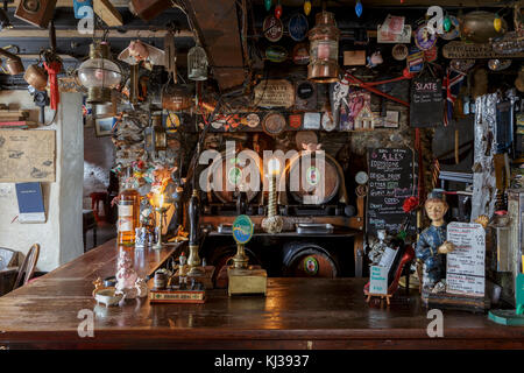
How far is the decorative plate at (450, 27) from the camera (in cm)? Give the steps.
Edges: (450, 15), (450, 40)
Real size ~ 23.2 cm
Size in the image = 40 - 15 = 25 px
Focal length ~ 400 px
Distance = focal length * real size / size in the image = 400 * 23.2 / 25 = 371.2 cm
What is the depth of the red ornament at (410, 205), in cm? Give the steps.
Edges: (410, 196), (410, 212)
Real size ~ 8.2 cm
Size in the image = 212 - 196 = 16 px
Distance = focal length * real size / size in the image = 400 * 8.2 / 16 = 205.0 cm
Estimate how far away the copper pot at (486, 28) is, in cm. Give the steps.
Edges: (460, 26), (506, 26)
Real size ~ 29.5 cm
Size in the image = 506 - 460 = 46 px
Distance = focal length * real size / size in the image = 400 * 29.5 / 46 = 256.5 cm
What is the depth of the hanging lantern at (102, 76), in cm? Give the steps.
Edges: (97, 42), (97, 103)
Real size ~ 36.5 cm
Size in the image = 103 - 42 = 61 px
Distance = focal length * real size / size in the image = 400 * 36.5 / 61 = 239.3 cm
